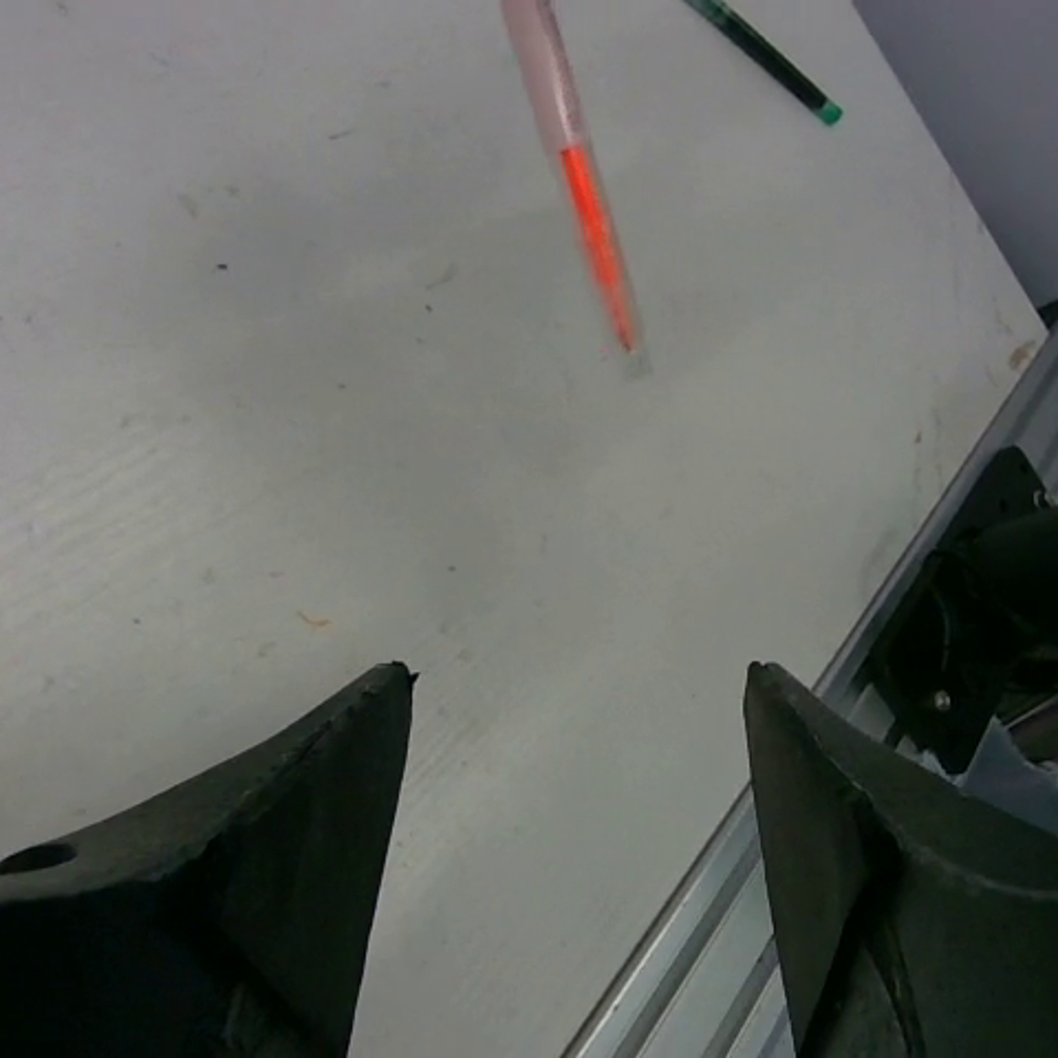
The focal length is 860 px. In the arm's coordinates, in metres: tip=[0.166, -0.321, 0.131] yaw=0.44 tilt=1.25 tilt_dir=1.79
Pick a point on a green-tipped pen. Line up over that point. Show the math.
Green-tipped pen: pixel (768, 56)
Where the gripper would land: (361, 741)
Gap right in the image ≈ 0.172 m
Gap up in the image ≈ 0.366 m
Image right, in the arm's axes = (cos(yaw), sin(yaw)) = (cos(0.44), sin(0.44)) = (0.905, 0.426)
Image up, in the arm's axes = (-sin(yaw), cos(yaw)) = (-0.426, 0.905)
Move = gap right * image right + gap up * image up = 0.172 * (0.905, 0.426) + 0.366 * (-0.426, 0.905) = (0.000, 0.405) m
New position = tip + move = (0.166, -0.321) + (0.000, 0.405) = (0.166, 0.084) m
Length of the move = sqrt(0.000^2 + 0.405^2) = 0.405 m
Lined up to begin with (within 0.02 m)? 0.405 >= 0.02, so no
